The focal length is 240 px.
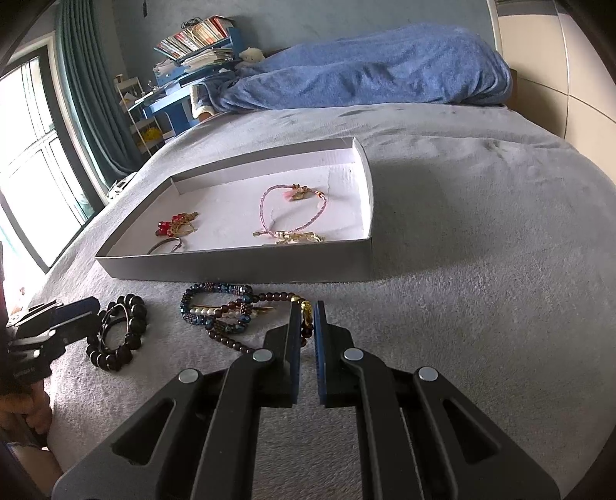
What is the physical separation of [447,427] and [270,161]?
31.4cm

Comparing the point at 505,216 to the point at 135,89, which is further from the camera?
the point at 135,89

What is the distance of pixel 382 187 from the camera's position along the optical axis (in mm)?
235

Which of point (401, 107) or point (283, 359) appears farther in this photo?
point (401, 107)

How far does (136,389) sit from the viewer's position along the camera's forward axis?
4.48 inches

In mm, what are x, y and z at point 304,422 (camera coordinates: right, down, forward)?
(0, 83, 94)

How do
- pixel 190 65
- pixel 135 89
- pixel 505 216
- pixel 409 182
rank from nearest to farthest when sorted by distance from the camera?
1. pixel 505 216
2. pixel 409 182
3. pixel 190 65
4. pixel 135 89

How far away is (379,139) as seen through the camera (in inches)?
14.00

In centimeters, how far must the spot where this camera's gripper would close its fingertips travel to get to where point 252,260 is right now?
5.1

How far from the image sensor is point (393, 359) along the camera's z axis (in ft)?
0.36

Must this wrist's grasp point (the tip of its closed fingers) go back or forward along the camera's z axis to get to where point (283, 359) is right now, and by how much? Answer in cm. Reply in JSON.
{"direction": "back", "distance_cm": 5.1}

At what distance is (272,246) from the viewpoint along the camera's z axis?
139mm

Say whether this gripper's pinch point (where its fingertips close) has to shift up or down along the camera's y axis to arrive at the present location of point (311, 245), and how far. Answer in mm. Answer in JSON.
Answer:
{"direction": "up", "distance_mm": 40}

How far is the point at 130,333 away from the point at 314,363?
146mm

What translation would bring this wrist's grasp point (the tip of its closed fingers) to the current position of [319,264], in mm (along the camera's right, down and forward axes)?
(7, -29, 15)

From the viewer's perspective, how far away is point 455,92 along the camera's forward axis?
556 mm

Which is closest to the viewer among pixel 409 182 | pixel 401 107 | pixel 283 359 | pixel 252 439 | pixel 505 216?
pixel 252 439

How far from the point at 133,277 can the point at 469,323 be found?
0.29m

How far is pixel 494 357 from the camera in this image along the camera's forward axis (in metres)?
0.09

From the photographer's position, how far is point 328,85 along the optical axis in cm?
74.7

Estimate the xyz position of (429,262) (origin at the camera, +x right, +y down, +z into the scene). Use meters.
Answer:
(0.088, 0.007, 0.151)

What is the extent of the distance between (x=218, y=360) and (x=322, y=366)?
83 millimetres

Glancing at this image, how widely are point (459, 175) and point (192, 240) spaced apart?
31.6 cm

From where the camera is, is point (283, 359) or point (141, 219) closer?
point (283, 359)

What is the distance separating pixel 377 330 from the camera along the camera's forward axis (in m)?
0.12

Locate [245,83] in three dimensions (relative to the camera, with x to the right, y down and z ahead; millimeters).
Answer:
(-268, -752, 837)

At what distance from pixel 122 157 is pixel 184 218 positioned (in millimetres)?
1994
